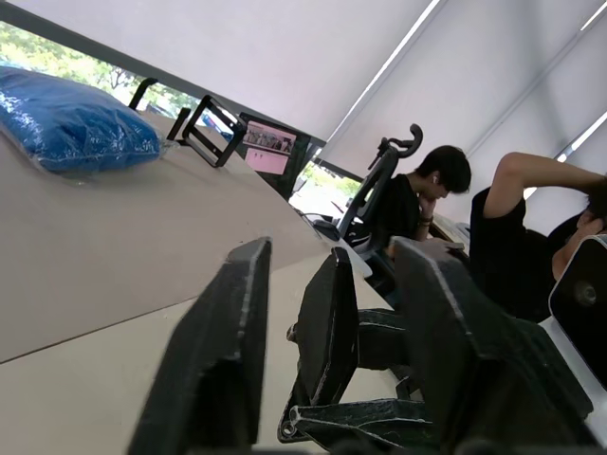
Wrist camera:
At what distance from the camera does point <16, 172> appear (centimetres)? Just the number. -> 34.6
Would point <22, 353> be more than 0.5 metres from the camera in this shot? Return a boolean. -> false
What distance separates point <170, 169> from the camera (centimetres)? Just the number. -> 54.4
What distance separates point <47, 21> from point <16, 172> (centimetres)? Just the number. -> 31.3
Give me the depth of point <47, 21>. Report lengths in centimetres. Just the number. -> 52.2
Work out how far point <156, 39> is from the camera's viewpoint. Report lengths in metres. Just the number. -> 0.656
